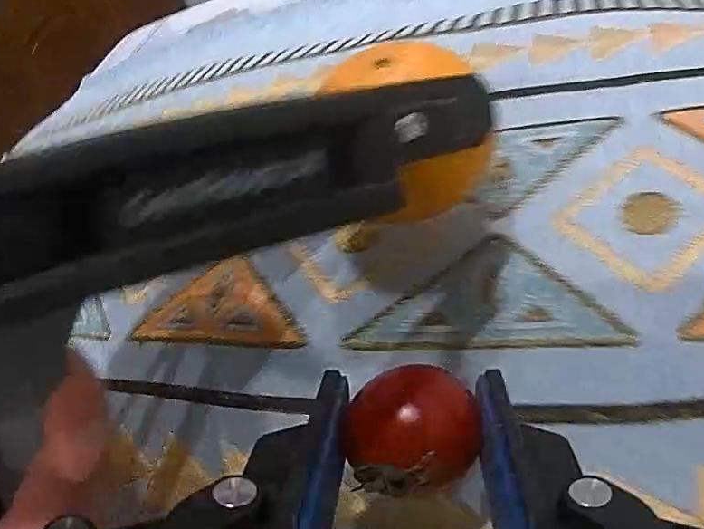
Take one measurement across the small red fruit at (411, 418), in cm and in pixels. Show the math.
True size ≈ 2.6 cm
Endpoints: (409, 364), (415, 487)
Size in pixels = √((415 - 409)² + (487 - 364)²) = 123 px
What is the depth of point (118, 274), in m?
0.06
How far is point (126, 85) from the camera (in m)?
0.39
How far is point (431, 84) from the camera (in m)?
0.12
